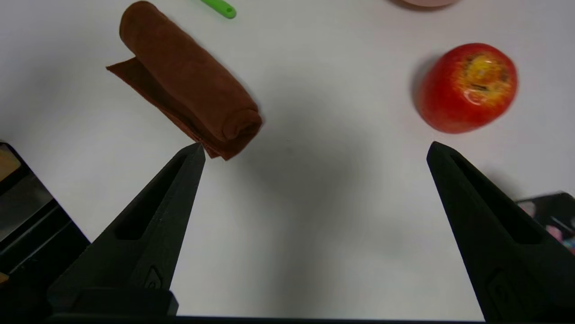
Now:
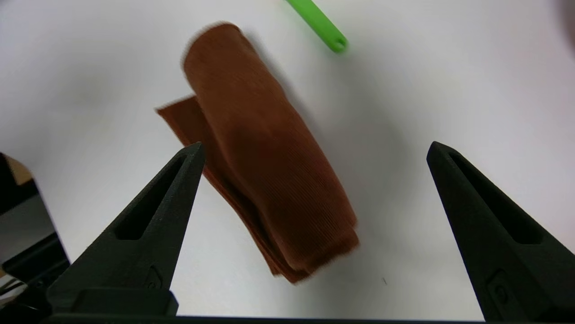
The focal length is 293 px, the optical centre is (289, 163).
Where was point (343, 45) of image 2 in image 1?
[232, 12]
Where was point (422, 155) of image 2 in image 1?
[297, 71]
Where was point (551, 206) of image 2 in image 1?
[383, 84]
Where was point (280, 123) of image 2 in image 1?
[188, 54]
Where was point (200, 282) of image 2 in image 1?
hidden
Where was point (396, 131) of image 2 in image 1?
[278, 60]
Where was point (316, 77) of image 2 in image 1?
[216, 38]
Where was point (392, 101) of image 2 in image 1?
[271, 43]
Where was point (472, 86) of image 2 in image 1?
[321, 24]
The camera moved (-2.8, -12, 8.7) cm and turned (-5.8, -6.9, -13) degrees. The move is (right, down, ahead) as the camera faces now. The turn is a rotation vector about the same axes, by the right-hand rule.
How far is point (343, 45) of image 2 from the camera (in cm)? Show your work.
Match in image 1: (232, 12)
Lens distortion: small
With the camera's turn undone = (232, 12) rotated by (5.8, 6.9, 13) degrees = (306, -31)
Parallax in y = -31 − 45 = -76 px
Pixels from centre = -31 − 163 = -194 px
Depth = (focal length × move down − pixels from centre × move ahead) / parallax = (293 × (-12) − (-194) × 8.7) / (-76) = (-3516 − (-1687.8)) / (-76) = -1828.2 / (-76) = 24.1 cm
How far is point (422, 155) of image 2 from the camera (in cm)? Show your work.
Match in image 1: (297, 71)
Lens distortion: small
With the camera's turn undone = (297, 71) rotated by (5.8, 6.9, 13) degrees = (359, 44)
Parallax in y = 44 − 155 = -111 px
Pixels from centre = 44 − 163 = -119 px
Depth = (focal length × move down − pixels from centre × move ahead) / parallax = (293 × (-12) − (-119) × 8.7) / (-111) = (-3516 − (-1035.3)) / (-111) = -2480.7 / (-111) = 22.3 cm
